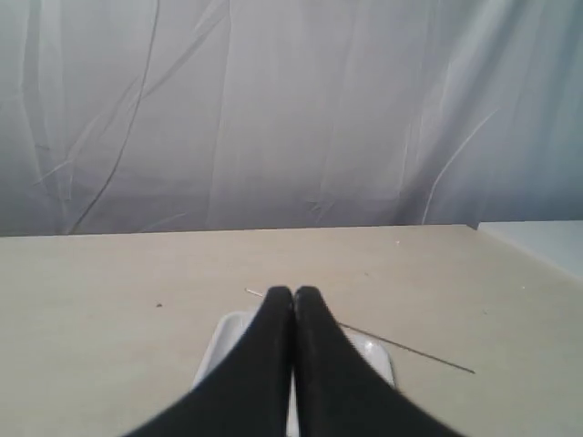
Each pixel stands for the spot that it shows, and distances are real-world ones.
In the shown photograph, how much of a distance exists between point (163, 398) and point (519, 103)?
1086 mm

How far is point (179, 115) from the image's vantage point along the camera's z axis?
71.4 cm

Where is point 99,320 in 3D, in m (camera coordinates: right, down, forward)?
(-0.200, 0.129, 0.474)

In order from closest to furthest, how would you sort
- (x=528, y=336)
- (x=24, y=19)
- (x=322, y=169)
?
(x=24, y=19)
(x=528, y=336)
(x=322, y=169)

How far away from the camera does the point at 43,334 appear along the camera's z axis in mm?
439

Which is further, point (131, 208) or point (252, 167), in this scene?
point (252, 167)

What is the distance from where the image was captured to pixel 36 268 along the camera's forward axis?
542mm

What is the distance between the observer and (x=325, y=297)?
624 mm

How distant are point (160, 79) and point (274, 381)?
670mm

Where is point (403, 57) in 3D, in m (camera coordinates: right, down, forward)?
(0.230, -0.286, 0.920)

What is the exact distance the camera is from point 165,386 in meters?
0.411

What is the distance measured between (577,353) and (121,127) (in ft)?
2.368

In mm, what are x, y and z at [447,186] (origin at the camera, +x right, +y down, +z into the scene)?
(399, -30, 1142)

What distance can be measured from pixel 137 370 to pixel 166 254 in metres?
0.238

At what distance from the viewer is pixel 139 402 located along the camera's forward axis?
0.387 meters

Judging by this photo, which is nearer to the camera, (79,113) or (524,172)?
(79,113)

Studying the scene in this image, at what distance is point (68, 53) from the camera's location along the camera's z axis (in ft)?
1.996

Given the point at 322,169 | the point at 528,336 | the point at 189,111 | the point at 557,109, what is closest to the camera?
the point at 528,336

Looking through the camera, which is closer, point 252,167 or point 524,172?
point 252,167

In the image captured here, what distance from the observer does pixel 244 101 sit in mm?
760

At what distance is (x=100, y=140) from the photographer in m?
0.672

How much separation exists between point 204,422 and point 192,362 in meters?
0.417

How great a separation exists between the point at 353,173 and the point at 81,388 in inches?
27.29
